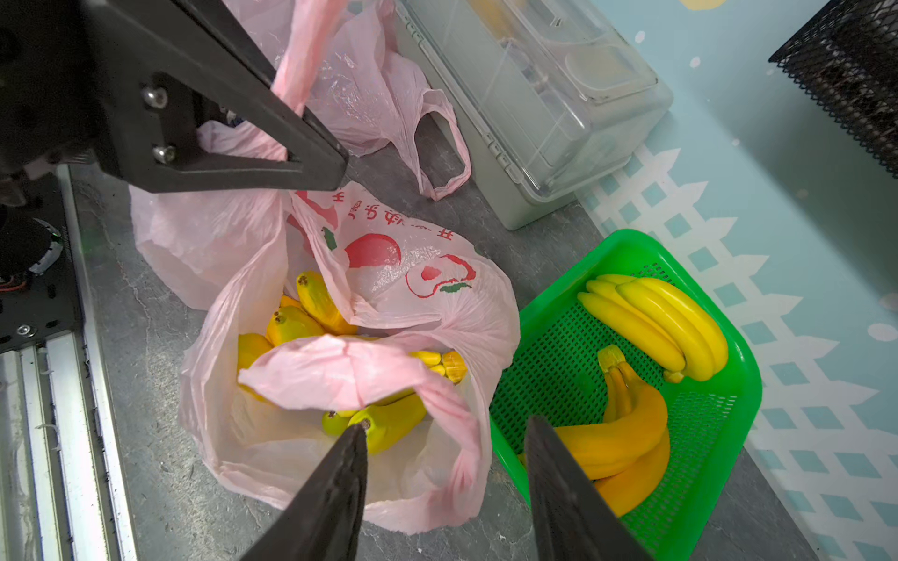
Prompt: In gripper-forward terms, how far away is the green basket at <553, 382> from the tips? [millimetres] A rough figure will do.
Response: Approx. 273 millimeters.

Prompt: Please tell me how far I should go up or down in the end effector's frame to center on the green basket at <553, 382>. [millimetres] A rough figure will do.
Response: Shift 244 millimeters down.

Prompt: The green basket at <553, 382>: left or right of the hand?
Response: Right, no doubt.

